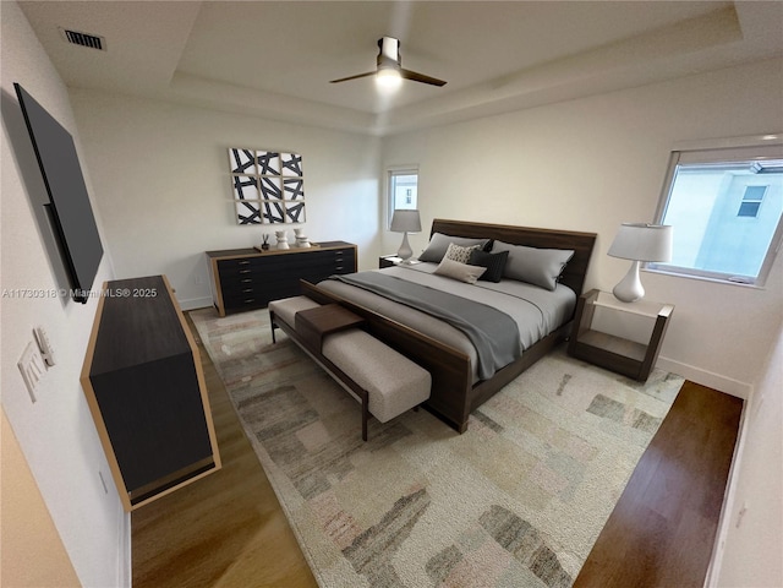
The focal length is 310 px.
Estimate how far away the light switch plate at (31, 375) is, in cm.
83.9
